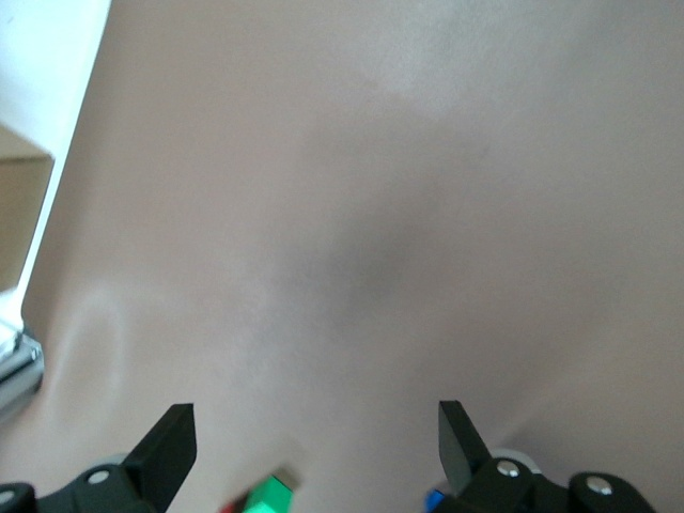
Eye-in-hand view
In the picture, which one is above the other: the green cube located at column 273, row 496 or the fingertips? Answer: the fingertips
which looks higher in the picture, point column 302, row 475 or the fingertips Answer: the fingertips
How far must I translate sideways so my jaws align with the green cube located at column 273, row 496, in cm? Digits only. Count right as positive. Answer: -6.7
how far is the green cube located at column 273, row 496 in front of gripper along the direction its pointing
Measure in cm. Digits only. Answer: 27.1
